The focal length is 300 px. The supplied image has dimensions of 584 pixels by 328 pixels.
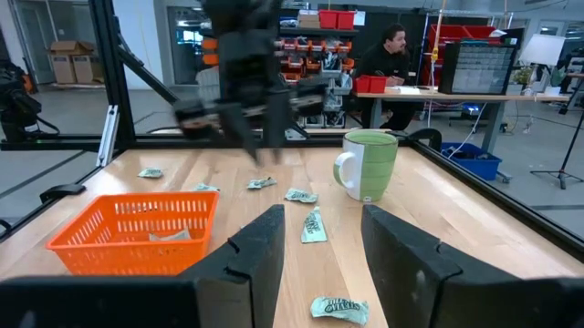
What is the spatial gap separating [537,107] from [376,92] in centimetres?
513.8

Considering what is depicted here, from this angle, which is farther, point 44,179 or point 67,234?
point 44,179

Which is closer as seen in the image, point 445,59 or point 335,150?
point 335,150

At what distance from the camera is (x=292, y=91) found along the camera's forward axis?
35.5 cm

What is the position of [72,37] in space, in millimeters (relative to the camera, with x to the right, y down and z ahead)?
(-3617, -2125, 4785)

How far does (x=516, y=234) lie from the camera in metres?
0.414

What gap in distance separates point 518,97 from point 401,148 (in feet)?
7.383

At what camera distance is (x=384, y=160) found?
45.5 cm

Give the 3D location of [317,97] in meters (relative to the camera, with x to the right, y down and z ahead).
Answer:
(0.029, -0.086, 0.363)

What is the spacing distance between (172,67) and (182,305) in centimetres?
554.4

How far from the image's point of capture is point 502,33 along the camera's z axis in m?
2.281

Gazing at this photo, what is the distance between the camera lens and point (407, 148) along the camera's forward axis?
0.765 meters

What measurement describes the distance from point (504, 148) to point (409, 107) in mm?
1805

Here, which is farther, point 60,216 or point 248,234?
point 60,216

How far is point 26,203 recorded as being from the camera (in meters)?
2.084

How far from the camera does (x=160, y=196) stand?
381 millimetres

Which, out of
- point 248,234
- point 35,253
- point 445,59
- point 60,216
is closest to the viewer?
point 248,234

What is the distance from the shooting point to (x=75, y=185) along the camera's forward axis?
517mm

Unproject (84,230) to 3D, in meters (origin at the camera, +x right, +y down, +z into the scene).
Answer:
(-0.236, 0.071, 0.330)

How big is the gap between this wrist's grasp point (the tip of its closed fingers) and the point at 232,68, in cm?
25.9

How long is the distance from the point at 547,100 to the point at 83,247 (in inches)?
122.53

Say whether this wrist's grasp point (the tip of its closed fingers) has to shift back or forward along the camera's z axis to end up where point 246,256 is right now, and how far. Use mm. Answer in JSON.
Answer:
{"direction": "back", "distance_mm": 43}

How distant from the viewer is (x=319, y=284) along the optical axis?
318 mm

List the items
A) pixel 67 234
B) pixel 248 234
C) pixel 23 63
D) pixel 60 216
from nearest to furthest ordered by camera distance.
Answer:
1. pixel 248 234
2. pixel 67 234
3. pixel 60 216
4. pixel 23 63

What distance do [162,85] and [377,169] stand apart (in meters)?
0.528

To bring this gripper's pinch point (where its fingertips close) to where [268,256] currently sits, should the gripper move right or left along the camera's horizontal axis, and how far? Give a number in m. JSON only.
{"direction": "left", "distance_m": 0.017}

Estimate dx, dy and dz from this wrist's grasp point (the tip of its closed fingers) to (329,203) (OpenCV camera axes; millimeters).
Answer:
(50, 42, 379)
